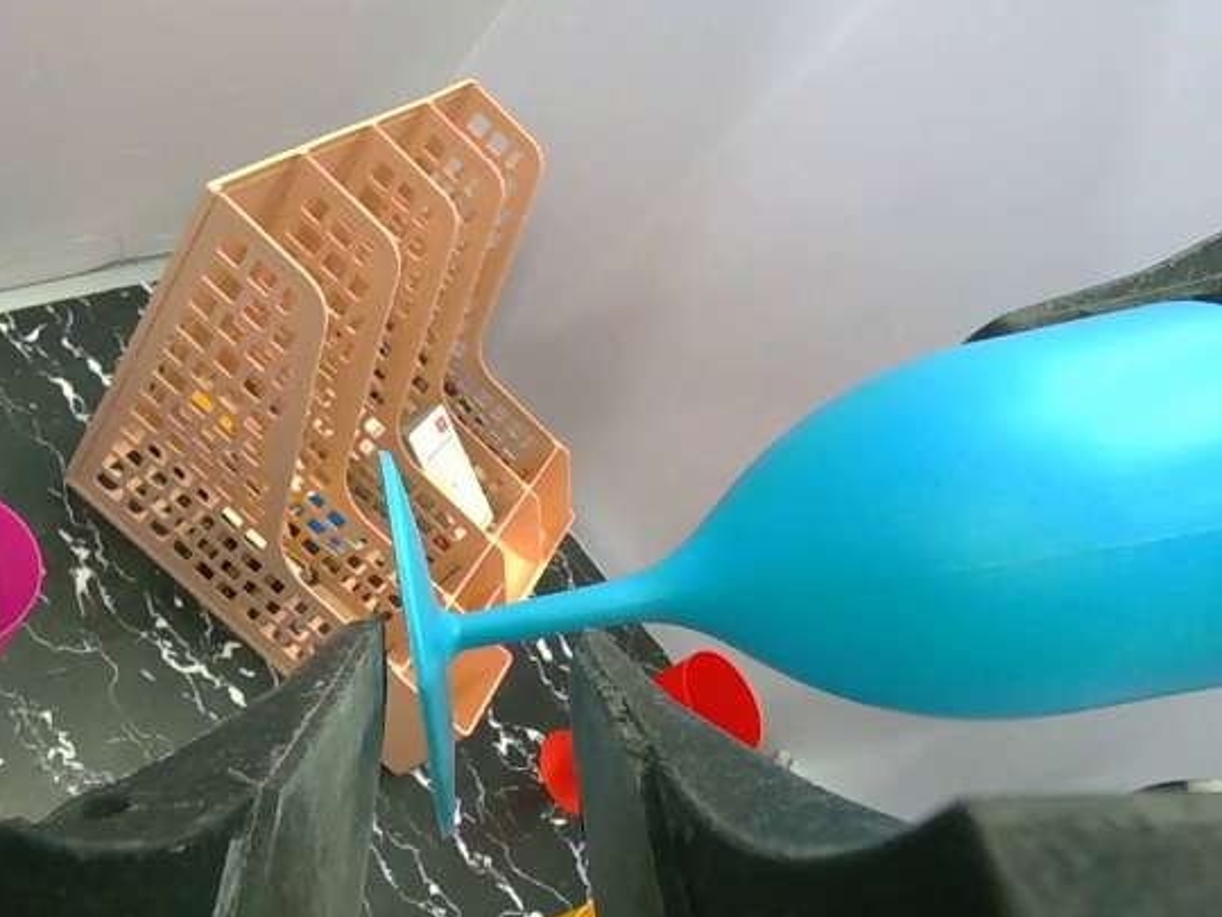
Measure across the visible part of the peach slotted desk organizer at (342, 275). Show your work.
Physical size ≈ 43.0 cm
Opposite edges: (221, 618), (530, 139)
Size in the image = √((530 - 221)² + (618 - 139)²) = 570 px
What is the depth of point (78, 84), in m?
0.573
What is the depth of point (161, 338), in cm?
50.6
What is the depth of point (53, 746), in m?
0.522
